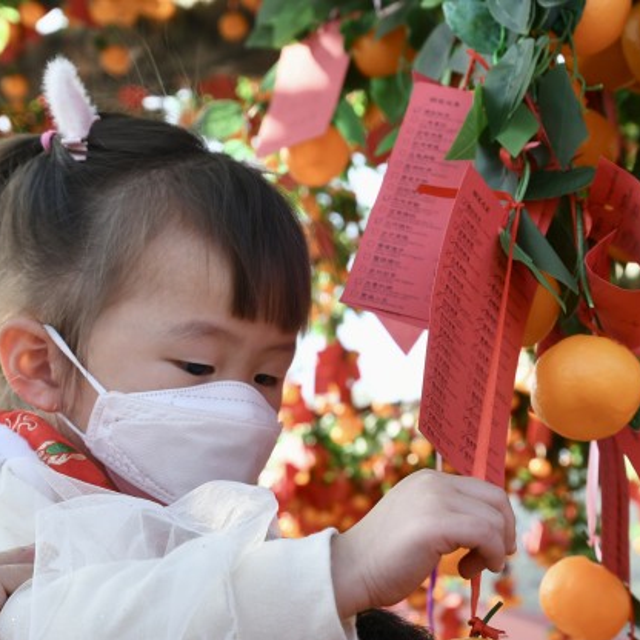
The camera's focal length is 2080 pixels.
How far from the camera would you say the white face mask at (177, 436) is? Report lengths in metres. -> 1.112
